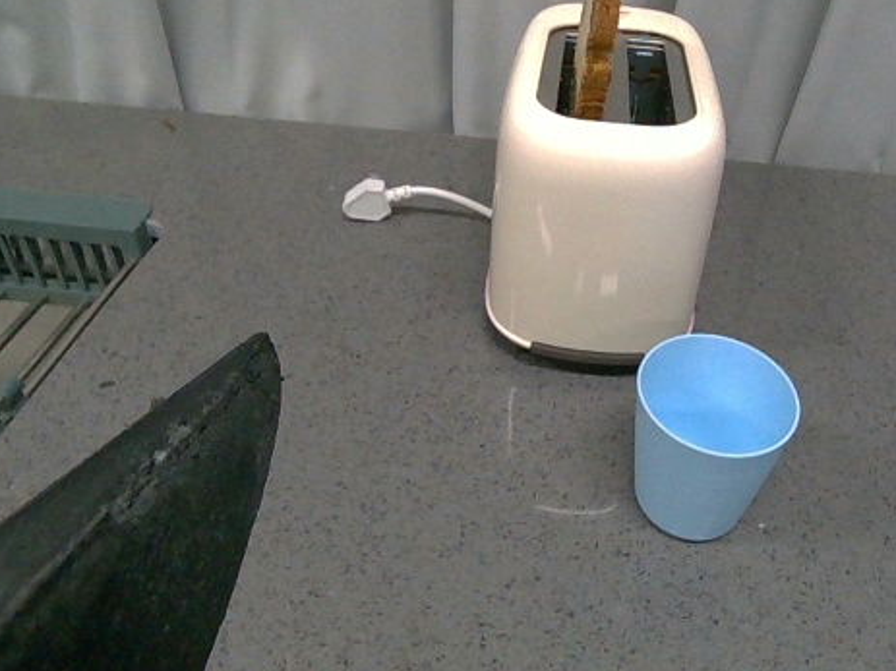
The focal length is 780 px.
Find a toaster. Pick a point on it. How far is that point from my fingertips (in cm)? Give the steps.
Where the fingertips would meet: pixel (604, 362), depth: about 10.2 cm
Toaster: pixel (604, 211), depth: about 41.7 cm
Ahead = object depth - fingertip depth = 41.7 - 10.2 = 31.5 cm
Right of the fingertips: about 3.2 cm
Down from the fingertips: about -2.4 cm
Distance = sqrt(ahead^2 + right^2 + down^2) = sqrt(31.5^2 + 3.2^2 + (-2.4)^2) = 31.8 cm
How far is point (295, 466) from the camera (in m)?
0.416
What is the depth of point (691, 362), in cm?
40.7
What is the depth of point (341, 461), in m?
0.421
